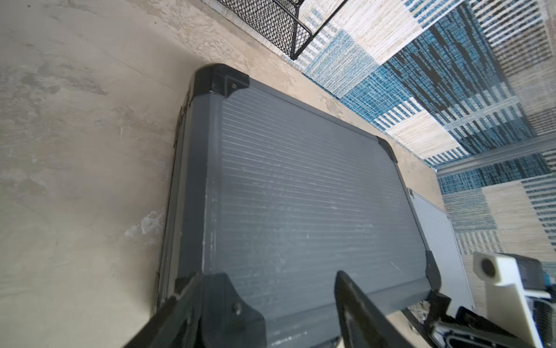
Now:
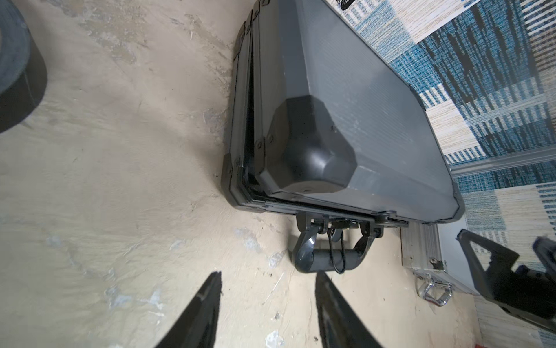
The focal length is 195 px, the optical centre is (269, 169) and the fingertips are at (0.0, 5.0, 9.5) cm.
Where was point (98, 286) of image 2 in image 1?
out of view
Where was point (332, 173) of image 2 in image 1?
out of view
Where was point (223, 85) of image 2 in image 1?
[165, 178]
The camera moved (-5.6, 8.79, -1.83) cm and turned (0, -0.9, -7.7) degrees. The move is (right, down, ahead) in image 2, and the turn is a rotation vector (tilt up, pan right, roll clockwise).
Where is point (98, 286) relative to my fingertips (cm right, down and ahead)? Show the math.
Same point in image 1: out of view, so can't triangulate
Depth by eye ≈ 13.5 cm
Right of the camera ≈ -11.9 cm
Down from the camera ≈ 7.6 cm
From the fingertips = (right, down, depth) - fingertips = (-11.9, 7.6, 13.5) - (0.0, 5.0, 9.5) = (-11.9, 2.6, 4.0) cm
Between the fingers? no
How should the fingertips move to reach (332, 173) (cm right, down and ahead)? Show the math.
Same point in image 1: out of view, so can't triangulate
Depth by eye ≈ 11.4 cm
Right of the camera = (x - centre x) * depth / focal length = (332 - 269) * 11.4 / 195 = 3.7 cm
Down from the camera = (y - centre y) * depth / focal length = (173 - 169) * 11.4 / 195 = 0.2 cm
From the fingertips = (right, down, depth) - fingertips = (3.7, 0.2, 11.4) - (0.0, 5.0, 9.5) = (3.7, -4.8, 1.9) cm
Between the fingers? no
